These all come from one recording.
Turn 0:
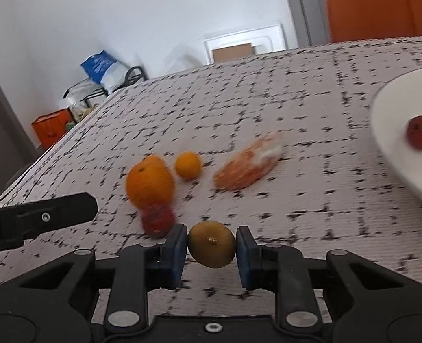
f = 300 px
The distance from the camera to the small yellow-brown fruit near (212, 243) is 12.1 cm.
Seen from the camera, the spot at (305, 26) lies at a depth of 144.7 cm.
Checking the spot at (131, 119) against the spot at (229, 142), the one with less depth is the spot at (229, 142).
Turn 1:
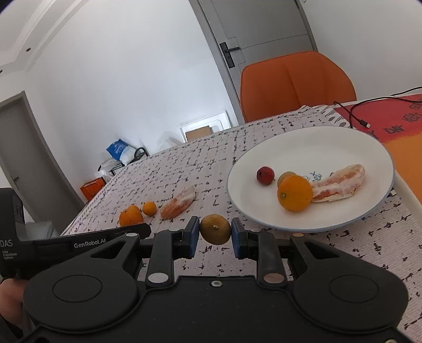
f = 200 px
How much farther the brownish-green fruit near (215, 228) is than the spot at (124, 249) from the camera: 4.5 cm.
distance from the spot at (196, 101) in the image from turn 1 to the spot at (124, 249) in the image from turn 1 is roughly 175.1 cm
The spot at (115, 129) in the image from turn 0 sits 41.3 cm from the camera.
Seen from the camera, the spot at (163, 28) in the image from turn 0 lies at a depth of 169.1 cm.
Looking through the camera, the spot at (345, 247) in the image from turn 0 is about 16.0 cm away.
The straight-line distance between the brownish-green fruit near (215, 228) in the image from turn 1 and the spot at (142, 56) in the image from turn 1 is 189.8 cm.
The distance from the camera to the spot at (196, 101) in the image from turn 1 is 168.0 cm.
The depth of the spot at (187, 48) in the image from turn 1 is 143.0 cm.
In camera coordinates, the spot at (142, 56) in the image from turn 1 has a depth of 148.9 cm.
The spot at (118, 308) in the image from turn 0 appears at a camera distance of 6.1 cm.
